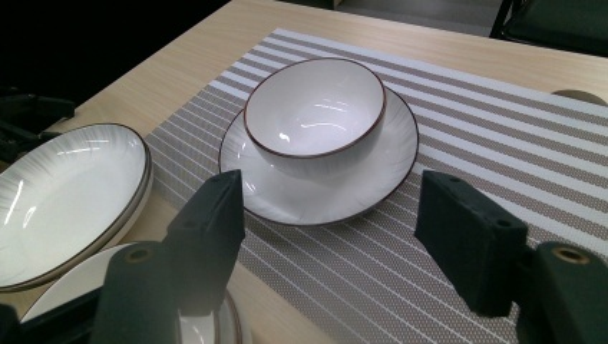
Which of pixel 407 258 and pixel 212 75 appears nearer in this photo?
pixel 407 258

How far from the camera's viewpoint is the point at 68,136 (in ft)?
1.14

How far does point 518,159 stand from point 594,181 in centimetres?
5.2

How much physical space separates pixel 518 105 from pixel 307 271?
0.847 feet

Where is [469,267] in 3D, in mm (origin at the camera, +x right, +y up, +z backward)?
(41, -24, -76)

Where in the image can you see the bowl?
(316, 113)

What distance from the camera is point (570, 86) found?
304 millimetres

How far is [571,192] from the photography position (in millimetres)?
240

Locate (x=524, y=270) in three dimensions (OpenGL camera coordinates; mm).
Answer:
(48, -21, -67)

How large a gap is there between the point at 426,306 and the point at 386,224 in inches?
2.61

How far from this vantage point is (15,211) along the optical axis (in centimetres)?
32.0

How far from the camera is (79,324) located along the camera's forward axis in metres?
0.06

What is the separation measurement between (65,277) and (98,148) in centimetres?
22.5

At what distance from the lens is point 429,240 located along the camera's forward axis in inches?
3.73

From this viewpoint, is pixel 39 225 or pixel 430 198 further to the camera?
pixel 39 225

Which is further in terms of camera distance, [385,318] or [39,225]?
[39,225]

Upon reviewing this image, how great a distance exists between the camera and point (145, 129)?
1.283 feet

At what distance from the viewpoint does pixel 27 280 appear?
240 mm
